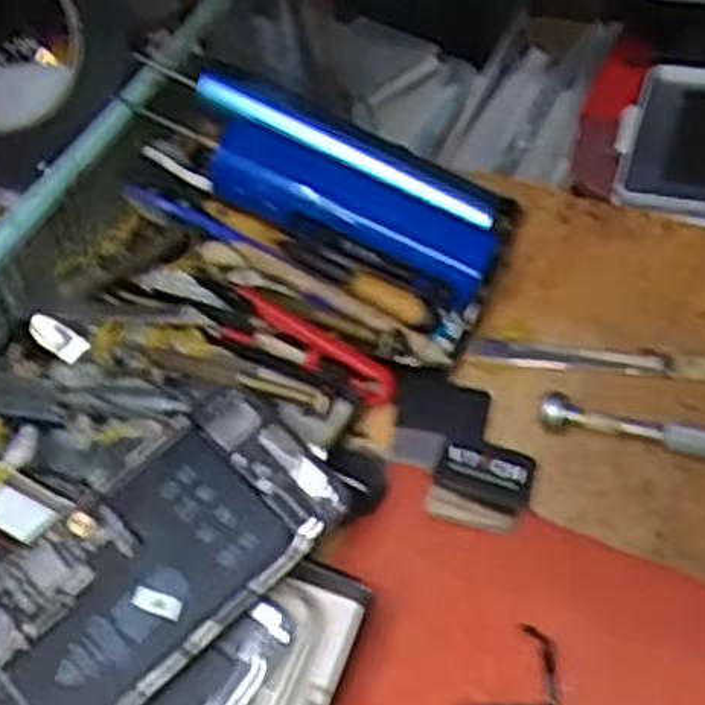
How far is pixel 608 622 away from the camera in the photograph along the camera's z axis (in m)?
0.371

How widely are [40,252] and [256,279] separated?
100 millimetres

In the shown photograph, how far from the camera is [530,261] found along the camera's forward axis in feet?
1.562

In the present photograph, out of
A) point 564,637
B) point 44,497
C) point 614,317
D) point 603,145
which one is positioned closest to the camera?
point 564,637

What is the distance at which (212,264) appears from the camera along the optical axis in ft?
1.606

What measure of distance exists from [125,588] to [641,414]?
0.218 m

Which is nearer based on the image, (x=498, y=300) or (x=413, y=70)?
(x=498, y=300)

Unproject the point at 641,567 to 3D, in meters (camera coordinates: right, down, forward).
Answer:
(0.108, 0.080, 0.382)

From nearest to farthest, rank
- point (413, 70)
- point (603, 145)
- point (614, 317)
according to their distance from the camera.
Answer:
point (614, 317) → point (603, 145) → point (413, 70)

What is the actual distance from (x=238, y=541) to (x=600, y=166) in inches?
11.77

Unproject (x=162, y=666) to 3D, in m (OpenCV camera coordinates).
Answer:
(-0.066, 0.109, 0.355)

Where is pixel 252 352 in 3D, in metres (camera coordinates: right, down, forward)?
(-0.045, 0.000, 0.452)

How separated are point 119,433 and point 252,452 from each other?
88 millimetres

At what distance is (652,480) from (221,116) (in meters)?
0.242

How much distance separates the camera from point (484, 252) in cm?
44.2

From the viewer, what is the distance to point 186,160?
0.502m

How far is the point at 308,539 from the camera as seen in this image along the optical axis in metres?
0.372

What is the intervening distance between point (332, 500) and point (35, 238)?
192mm

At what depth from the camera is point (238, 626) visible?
1.196ft

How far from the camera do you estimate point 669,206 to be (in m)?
0.479

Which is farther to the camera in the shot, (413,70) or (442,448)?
(413,70)

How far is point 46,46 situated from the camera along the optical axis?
542 mm

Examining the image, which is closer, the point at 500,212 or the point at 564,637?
the point at 564,637
